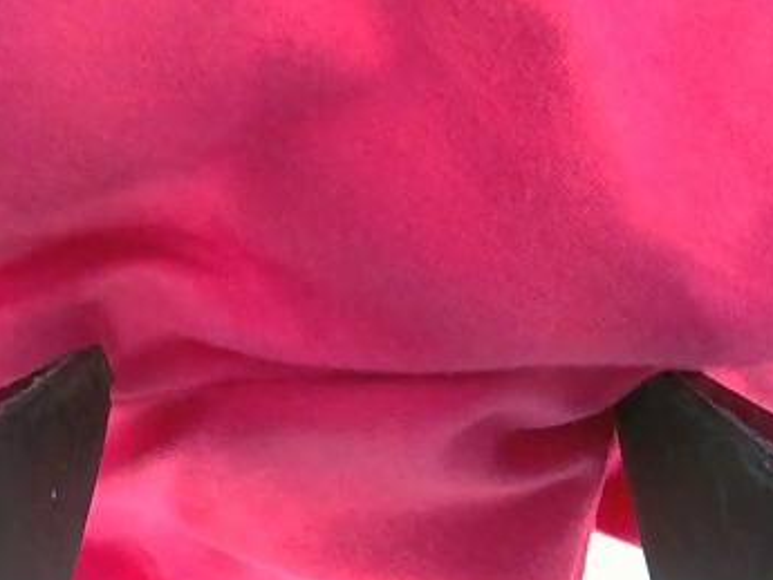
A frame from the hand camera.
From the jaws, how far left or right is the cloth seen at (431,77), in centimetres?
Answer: right by 1.0
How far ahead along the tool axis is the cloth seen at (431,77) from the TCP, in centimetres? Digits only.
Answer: 0.7
